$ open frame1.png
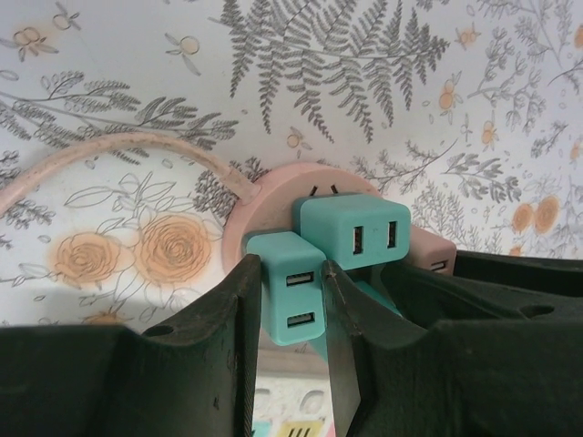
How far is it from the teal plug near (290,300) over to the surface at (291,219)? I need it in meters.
0.051 m.

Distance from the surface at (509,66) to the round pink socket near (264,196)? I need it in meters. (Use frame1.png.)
0.235 m.

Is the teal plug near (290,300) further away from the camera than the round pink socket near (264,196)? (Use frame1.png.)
No.

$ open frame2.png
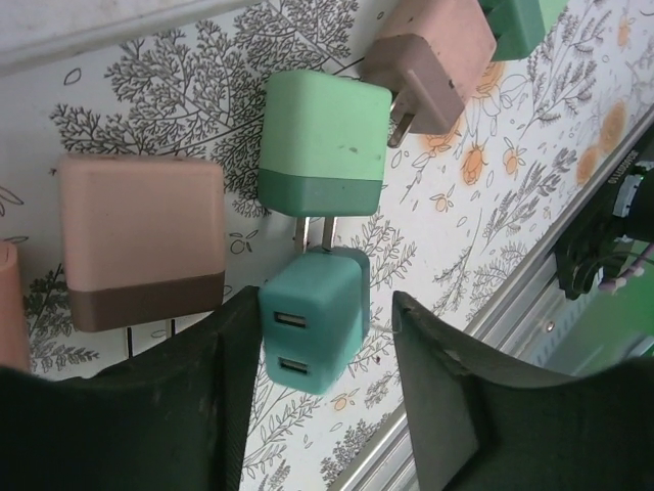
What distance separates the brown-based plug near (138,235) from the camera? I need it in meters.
0.101 m.

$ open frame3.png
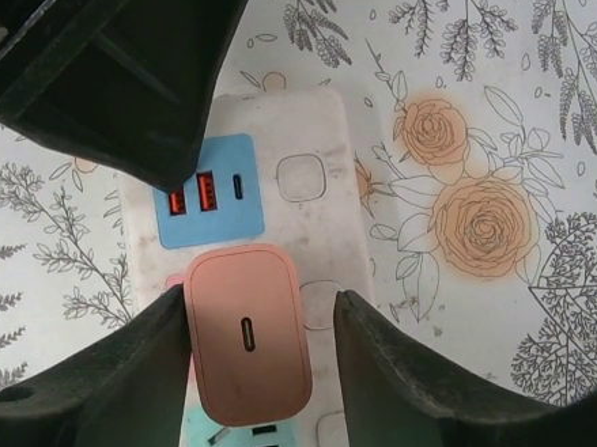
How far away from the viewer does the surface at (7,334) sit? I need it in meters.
0.189 m.

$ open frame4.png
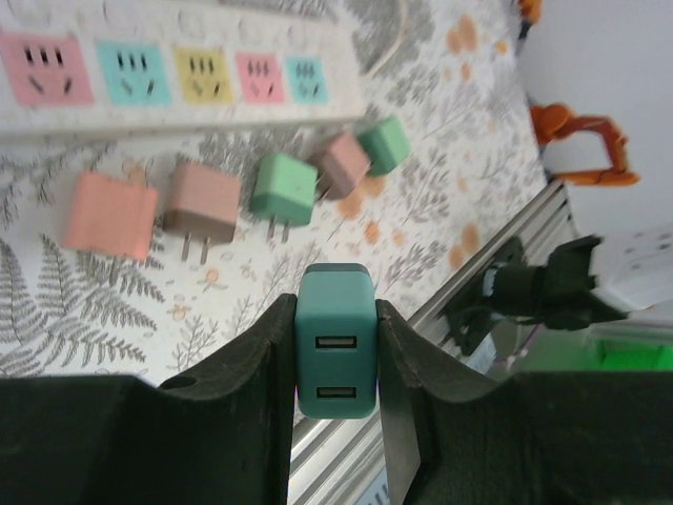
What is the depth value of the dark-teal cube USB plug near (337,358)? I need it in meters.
0.126 m.

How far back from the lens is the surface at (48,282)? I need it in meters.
0.224 m.

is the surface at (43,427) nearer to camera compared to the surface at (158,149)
Yes.

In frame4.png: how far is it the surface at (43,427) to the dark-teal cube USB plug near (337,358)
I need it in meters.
0.099 m.

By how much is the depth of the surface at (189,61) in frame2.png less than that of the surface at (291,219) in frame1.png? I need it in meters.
0.061 m.

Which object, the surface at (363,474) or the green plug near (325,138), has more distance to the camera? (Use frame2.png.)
The surface at (363,474).

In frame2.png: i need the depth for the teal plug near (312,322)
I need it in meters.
0.124 m.

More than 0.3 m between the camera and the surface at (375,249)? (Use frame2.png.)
No.

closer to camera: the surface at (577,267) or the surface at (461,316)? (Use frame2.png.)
The surface at (461,316).

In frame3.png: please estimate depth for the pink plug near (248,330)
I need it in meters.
0.127 m.

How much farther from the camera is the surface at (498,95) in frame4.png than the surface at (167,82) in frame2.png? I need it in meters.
0.454 m.

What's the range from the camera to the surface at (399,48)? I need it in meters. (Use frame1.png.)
0.225 m.

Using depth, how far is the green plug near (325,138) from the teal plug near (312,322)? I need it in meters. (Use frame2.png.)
0.058 m.

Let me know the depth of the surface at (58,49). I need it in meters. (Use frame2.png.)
0.081 m.

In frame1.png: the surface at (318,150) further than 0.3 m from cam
No.

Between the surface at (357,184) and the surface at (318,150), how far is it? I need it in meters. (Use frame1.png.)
0.036 m.

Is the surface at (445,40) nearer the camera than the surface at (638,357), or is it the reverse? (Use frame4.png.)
The surface at (445,40).

